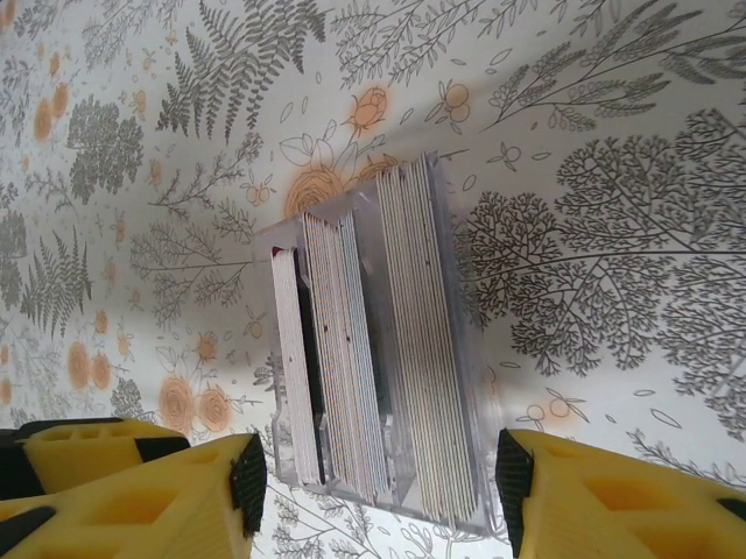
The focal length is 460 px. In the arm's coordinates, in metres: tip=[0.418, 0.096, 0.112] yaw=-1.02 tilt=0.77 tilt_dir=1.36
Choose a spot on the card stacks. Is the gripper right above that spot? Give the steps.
Card stacks: pixel (350, 349)
Where the gripper would land: (525, 383)
Gap right in the picture ≈ -0.032 m
Gap up in the picture ≈ 0.017 m
Picture right, in the arm's axes = (cos(yaw), sin(yaw)) = (cos(-1.02), sin(-1.02)) = (0.523, -0.852)
Picture up, in the arm's axes = (-sin(yaw), cos(yaw)) = (0.852, 0.523)
Move = gap right * picture right + gap up * picture up = -0.032 * (0.523, -0.852) + 0.017 * (0.852, 0.523) = (-0.002, 0.036) m
Target = tip + move = (0.418, 0.096) + (-0.002, 0.036) = (0.416, 0.132) m
Length of the move = sqrt((-0.002)^2 + 0.036^2) = 0.036 m
Lined up (within 0.02 m)? 0.036 >= 0.02, so no
